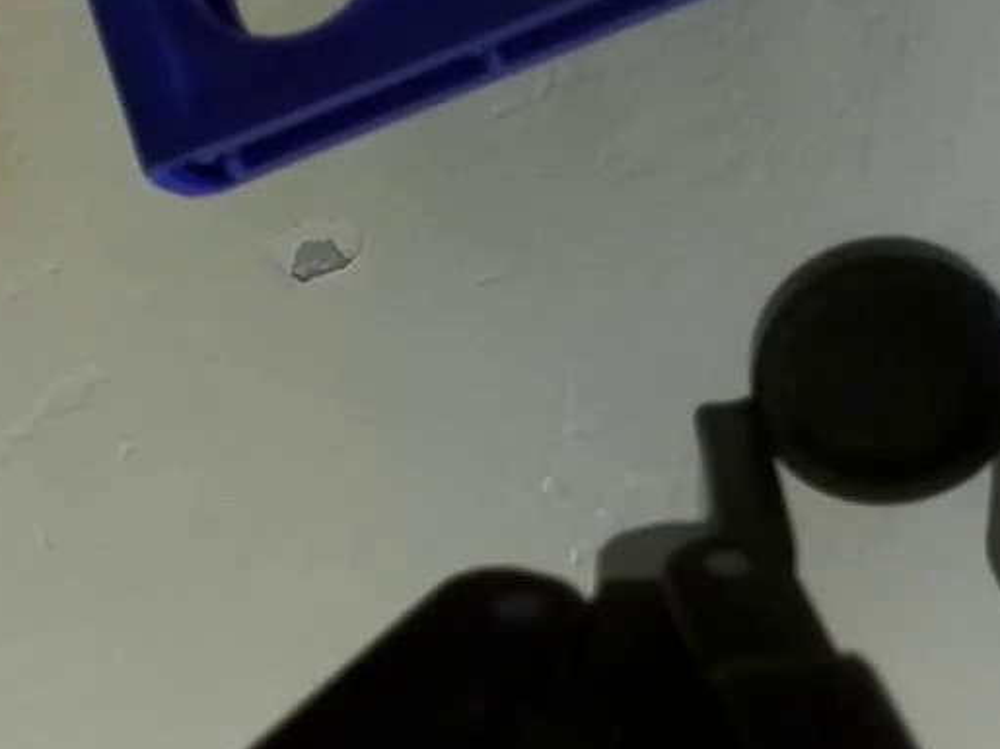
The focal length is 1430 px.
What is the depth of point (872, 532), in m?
0.309
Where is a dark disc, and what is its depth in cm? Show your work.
Position in the image: (890, 364)
Opposite edges: (890, 238), (890, 504)
Size in pixels = 504 - 238 = 266 px
Physical size ≈ 3.1 cm
Depth = focal length · physical size / size in pixels = 1430 · 3.1 / 266 = 16.7 cm
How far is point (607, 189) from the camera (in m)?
0.324
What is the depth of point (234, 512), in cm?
32.1
